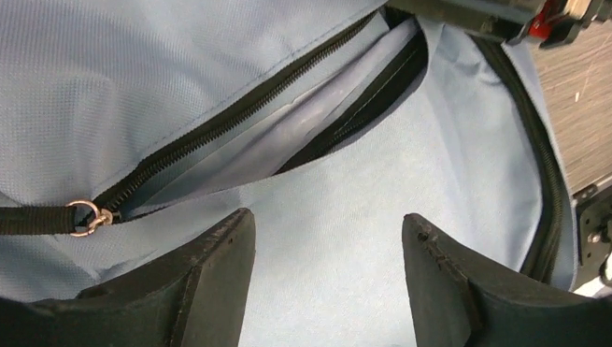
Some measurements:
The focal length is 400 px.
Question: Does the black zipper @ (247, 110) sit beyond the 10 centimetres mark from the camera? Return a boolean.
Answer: true

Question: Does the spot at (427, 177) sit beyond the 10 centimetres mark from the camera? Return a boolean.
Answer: true

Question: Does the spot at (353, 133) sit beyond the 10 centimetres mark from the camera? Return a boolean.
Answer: true

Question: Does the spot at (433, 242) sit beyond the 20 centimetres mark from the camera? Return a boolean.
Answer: false

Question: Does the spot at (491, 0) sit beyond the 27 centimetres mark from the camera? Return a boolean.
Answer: false

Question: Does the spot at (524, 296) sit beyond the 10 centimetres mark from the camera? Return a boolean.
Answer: false

